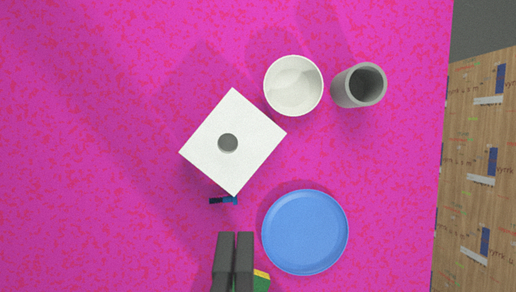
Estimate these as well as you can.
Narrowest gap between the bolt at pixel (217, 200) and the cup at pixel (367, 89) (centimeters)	19.7
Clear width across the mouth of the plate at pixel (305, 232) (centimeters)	12.9
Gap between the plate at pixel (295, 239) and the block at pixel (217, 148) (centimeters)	5.7
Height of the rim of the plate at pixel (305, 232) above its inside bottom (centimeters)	0.7
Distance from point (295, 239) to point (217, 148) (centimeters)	18.9
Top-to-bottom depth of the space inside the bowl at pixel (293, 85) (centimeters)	2.5
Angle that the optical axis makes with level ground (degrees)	84
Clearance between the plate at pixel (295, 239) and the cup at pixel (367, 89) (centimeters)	12.9
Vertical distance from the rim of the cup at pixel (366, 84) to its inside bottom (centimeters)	6.1
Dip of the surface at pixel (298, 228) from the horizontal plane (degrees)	0
